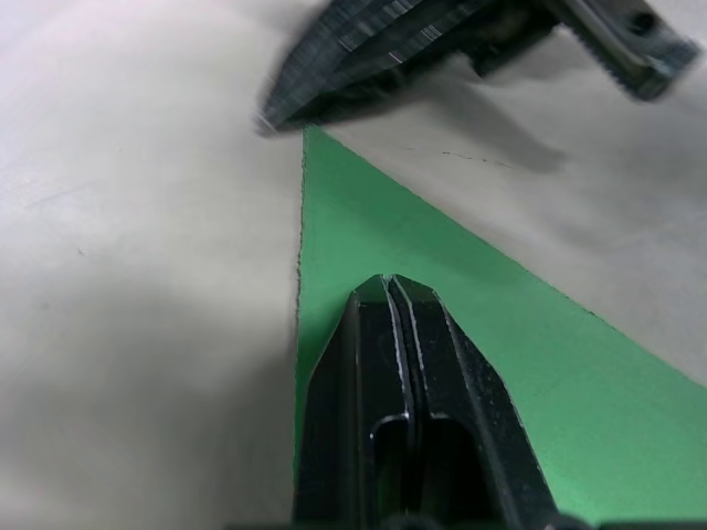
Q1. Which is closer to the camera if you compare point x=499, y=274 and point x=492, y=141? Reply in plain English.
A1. It's point x=499, y=274.

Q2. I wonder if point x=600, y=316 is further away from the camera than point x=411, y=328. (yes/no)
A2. Yes

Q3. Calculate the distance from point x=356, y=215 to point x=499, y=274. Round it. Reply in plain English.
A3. approx 4 centimetres

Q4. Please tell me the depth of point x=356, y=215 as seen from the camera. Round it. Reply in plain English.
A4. It's 12 centimetres away.

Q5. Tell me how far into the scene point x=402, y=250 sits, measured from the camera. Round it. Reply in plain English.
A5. 11 centimetres, roughly.

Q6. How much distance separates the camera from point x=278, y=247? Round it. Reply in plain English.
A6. The camera is 11 centimetres from point x=278, y=247.

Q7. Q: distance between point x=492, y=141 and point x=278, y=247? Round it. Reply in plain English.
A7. Looks like 8 centimetres.

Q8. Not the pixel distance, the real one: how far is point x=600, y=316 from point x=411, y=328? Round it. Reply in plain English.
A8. approx 7 centimetres

